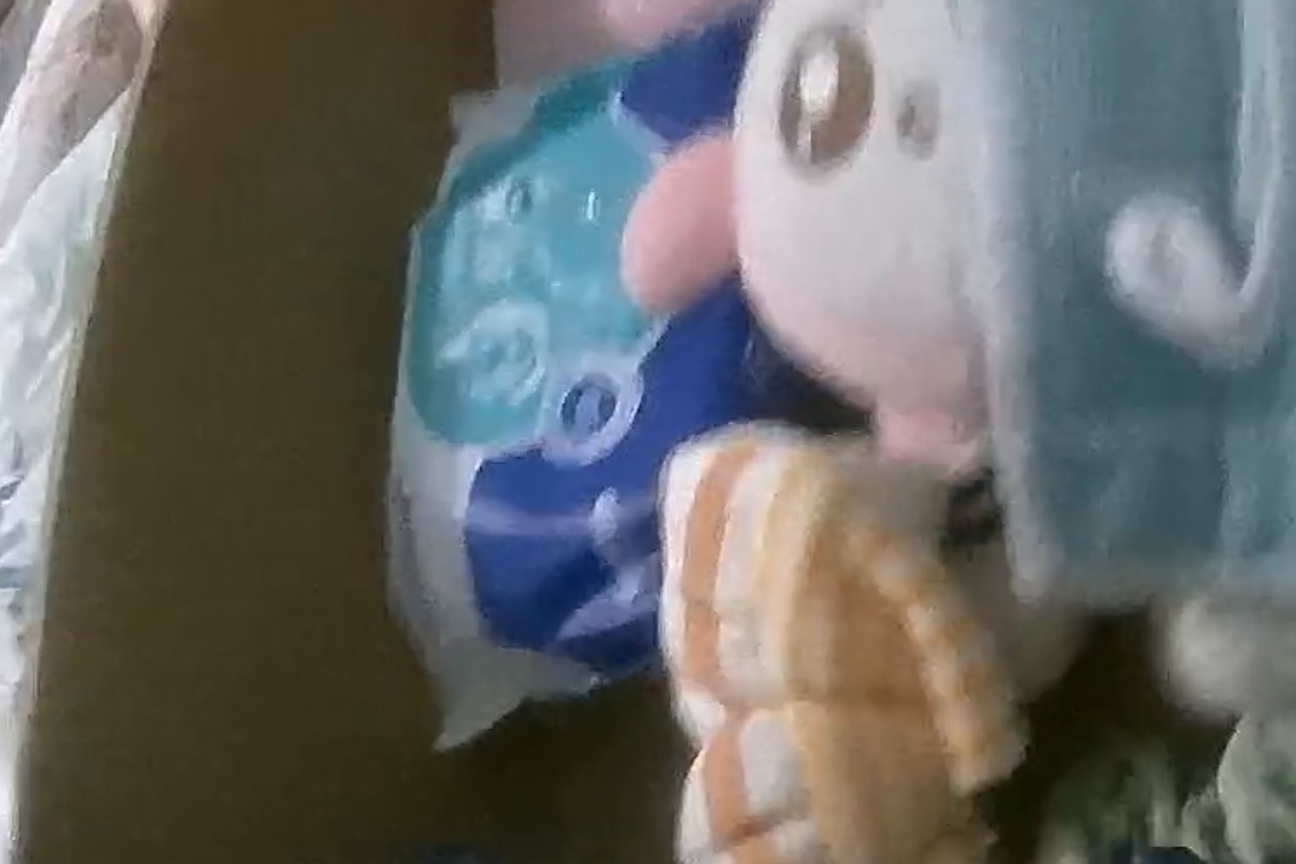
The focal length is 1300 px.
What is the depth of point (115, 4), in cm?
59.5
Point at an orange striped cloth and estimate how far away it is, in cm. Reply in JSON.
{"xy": [834, 722], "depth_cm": 16.0}
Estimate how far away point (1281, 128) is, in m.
0.129
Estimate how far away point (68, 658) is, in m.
0.209
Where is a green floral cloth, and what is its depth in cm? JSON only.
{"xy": [1262, 811], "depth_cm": 15.7}
